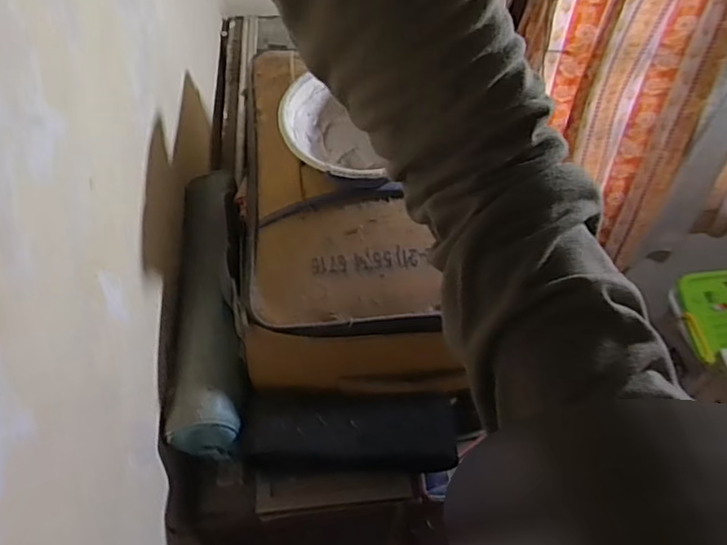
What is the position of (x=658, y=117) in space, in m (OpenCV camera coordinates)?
(0.898, -0.472, 1.806)

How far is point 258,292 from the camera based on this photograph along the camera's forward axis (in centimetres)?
71.7

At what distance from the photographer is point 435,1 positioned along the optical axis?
0.208m

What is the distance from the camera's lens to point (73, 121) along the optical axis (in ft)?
1.675

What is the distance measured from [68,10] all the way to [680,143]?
1759mm

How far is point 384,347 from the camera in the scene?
70.2 cm

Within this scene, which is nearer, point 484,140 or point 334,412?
point 484,140

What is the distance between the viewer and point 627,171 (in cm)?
192.8

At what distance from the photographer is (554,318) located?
0.729 feet

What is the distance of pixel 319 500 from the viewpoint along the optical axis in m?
0.732

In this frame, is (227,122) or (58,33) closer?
(58,33)

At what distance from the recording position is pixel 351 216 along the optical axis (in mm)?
724

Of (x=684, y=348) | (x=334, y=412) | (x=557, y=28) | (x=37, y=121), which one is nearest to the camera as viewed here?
(x=37, y=121)

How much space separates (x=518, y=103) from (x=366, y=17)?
0.223 feet

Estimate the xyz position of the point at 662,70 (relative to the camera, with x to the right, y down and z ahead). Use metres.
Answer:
(0.868, -0.585, 1.716)

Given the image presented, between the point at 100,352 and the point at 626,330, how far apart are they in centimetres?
46.9

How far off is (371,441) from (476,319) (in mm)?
532

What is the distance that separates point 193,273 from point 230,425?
22.8 centimetres

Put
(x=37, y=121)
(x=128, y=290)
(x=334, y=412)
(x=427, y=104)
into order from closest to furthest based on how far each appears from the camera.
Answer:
(x=427, y=104), (x=37, y=121), (x=128, y=290), (x=334, y=412)

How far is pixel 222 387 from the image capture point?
732mm

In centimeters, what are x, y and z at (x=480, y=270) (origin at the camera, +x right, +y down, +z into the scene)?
(4.8, -0.1, 24.3)

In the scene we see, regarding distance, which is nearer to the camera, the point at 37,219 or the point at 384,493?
the point at 37,219

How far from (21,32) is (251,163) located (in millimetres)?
407
